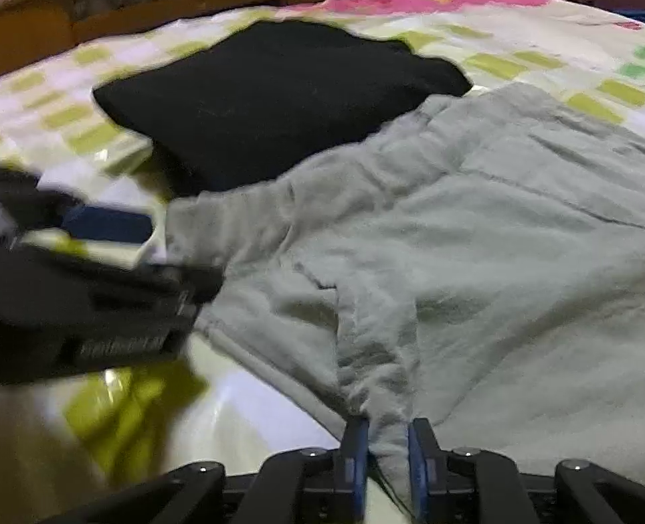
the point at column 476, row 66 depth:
464 mm
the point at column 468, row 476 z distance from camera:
89 mm
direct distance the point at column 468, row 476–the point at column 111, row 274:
112 mm
